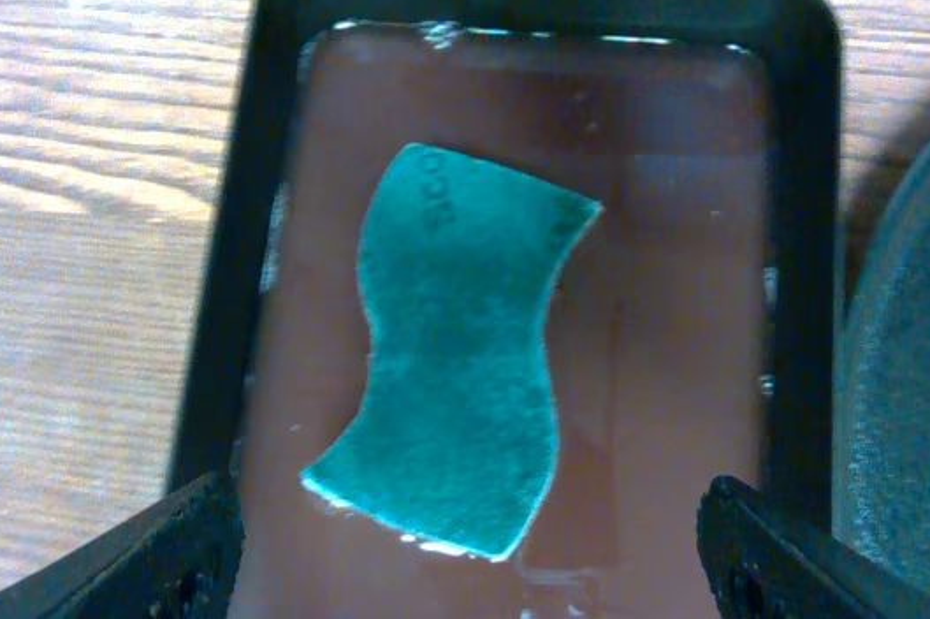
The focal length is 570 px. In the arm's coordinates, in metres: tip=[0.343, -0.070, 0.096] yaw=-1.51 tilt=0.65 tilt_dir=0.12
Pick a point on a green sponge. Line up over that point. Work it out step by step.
Green sponge: at (436, 463)
Where the gripper would land: (477, 465)
Gap right in the picture ~ -0.012 m
Gap up in the picture ~ 0.001 m
Picture right, in the arm's axes = (cos(yaw), sin(yaw)) = (cos(-1.51), sin(-1.51)) = (0.061, -0.998)
Picture up, in the arm's axes = (-sin(yaw), cos(yaw)) = (0.998, 0.061)
Move = gap right * picture right + gap up * picture up = -0.012 * (0.061, -0.998) + 0.001 * (0.998, 0.061) = (0.000, 0.012) m
New position = tip + move = (0.343, -0.070) + (0.000, 0.012) = (0.343, -0.058) m
Distance to move = sqrt(0.000**2 + 0.012**2) = 0.012 m
Lined up already (within 0.02 m)? 0.012 < 0.02, so yes
